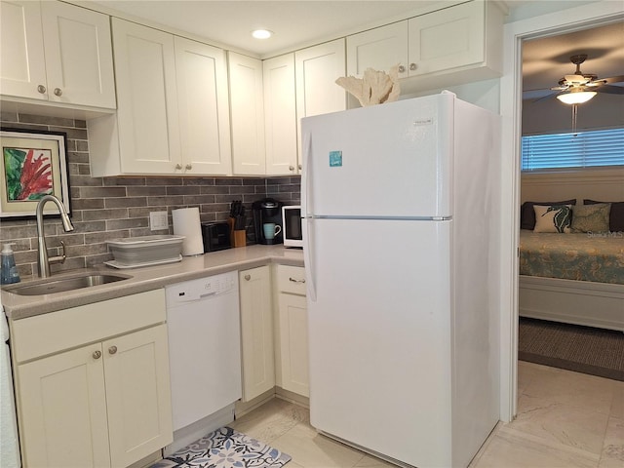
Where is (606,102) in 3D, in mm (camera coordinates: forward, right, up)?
(5359, 3549, 1578)

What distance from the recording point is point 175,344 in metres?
2.19

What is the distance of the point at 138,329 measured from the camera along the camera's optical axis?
6.61ft

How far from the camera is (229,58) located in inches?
111

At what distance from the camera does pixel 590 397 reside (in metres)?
2.70

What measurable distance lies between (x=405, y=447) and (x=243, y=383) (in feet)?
3.23

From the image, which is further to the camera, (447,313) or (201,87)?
(201,87)

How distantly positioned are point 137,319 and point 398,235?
4.01 ft

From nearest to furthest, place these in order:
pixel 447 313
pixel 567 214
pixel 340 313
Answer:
pixel 447 313 → pixel 340 313 → pixel 567 214

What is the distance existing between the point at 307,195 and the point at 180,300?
81 cm

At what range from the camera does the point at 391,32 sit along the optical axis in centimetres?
245

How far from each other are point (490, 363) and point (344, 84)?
5.40ft

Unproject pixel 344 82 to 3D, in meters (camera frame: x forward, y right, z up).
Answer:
(2.31, 0.17, 0.79)

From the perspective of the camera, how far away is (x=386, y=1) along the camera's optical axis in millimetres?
2244

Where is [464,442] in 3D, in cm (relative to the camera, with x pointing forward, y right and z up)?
(203, 70, -95)

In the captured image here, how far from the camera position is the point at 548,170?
5.82 m

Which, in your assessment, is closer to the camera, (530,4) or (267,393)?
(530,4)

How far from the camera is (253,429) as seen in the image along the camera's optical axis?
2510mm

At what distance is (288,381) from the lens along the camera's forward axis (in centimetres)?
270

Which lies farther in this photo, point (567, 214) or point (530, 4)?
point (567, 214)

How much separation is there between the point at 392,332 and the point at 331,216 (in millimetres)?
611

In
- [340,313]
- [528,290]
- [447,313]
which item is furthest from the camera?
[528,290]

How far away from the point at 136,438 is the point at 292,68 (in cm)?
229
